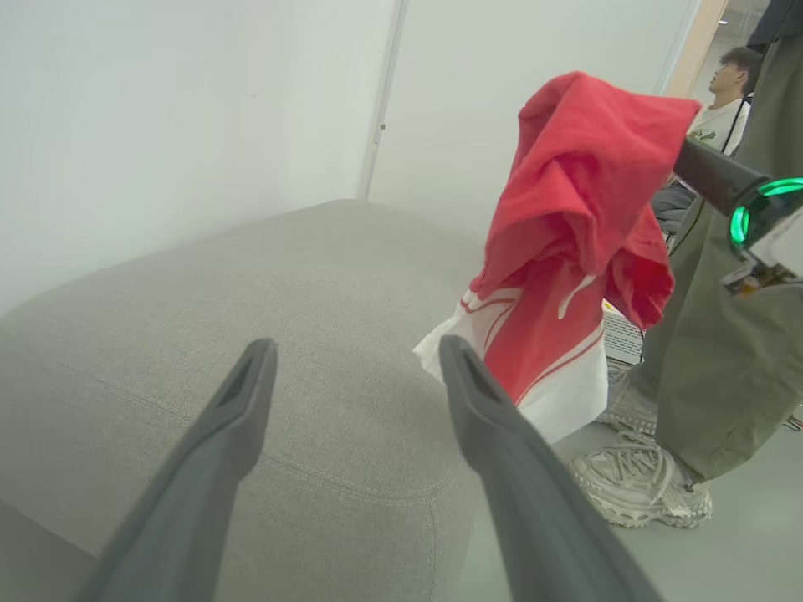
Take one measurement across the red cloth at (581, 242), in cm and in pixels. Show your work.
Real span ≈ 16.0 cm
Edges: (549, 373), (620, 90)
Apparent span = √((620 − 549)² + (373 − 90)²) = 292 px
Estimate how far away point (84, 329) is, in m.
0.420
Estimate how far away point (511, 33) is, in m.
1.155
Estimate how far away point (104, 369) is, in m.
0.386
